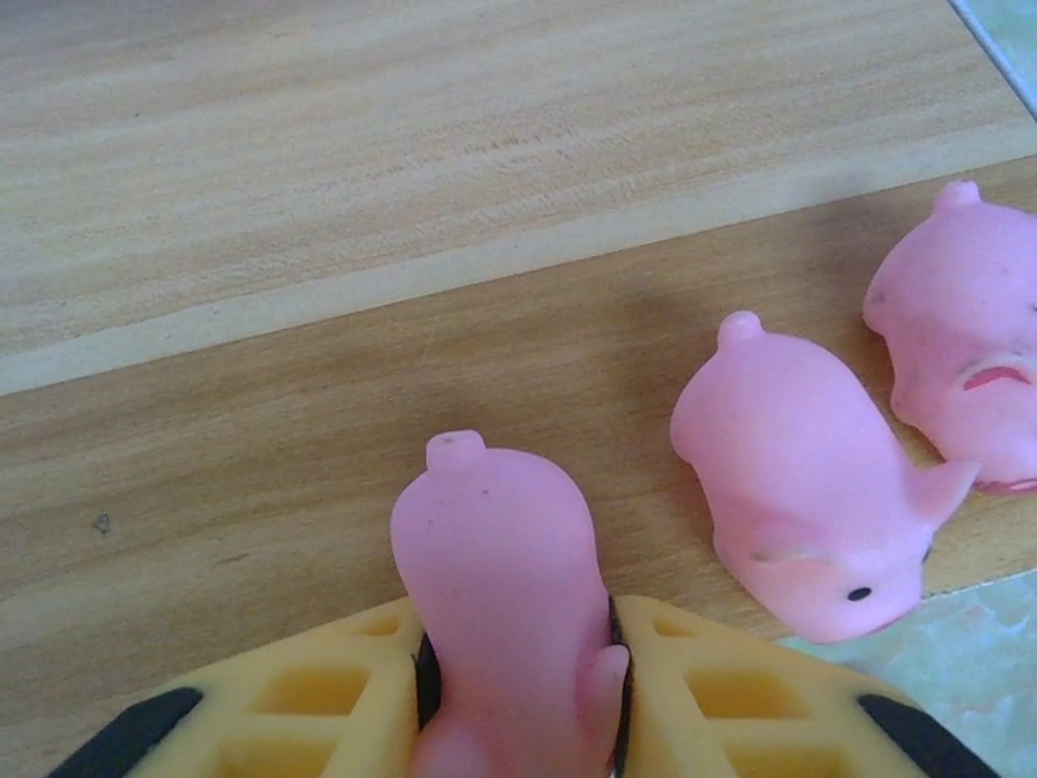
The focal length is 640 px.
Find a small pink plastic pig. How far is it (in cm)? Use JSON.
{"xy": [495, 600], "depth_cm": 7.3}
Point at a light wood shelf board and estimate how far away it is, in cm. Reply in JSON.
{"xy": [324, 243], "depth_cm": 13.4}
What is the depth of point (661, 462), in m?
0.11
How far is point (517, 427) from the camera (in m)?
0.12
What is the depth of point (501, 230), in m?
0.13
